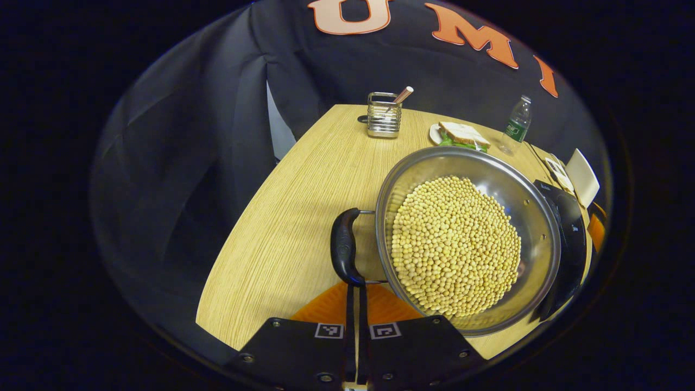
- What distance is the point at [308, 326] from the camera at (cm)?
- about 6.3 centimetres
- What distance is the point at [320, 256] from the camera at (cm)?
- about 19.4 centimetres
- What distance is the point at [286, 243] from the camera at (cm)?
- about 20.7 centimetres
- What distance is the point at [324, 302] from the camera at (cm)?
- about 9.6 centimetres
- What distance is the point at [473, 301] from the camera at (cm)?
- about 11.7 centimetres
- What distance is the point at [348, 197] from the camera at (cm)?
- about 25.4 centimetres
